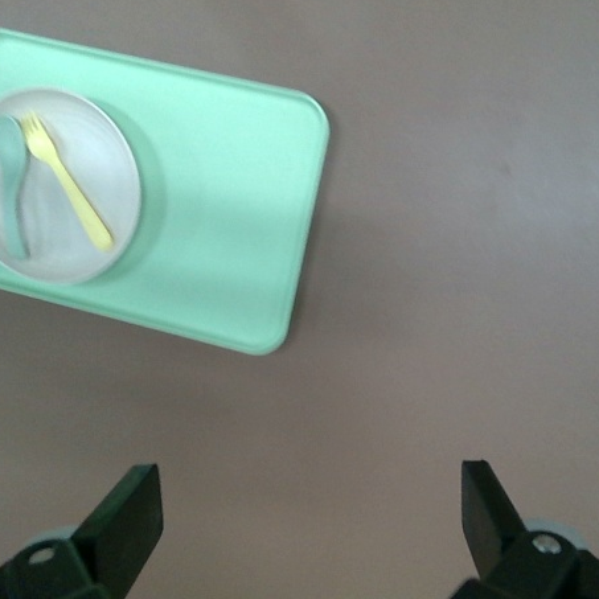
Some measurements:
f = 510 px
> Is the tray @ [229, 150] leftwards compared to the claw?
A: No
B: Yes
B: Yes
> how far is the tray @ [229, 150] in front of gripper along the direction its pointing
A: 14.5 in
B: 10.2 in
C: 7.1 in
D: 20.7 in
A: 14.5 in
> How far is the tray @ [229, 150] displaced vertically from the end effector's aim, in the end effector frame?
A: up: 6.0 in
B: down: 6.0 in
A: up: 6.0 in
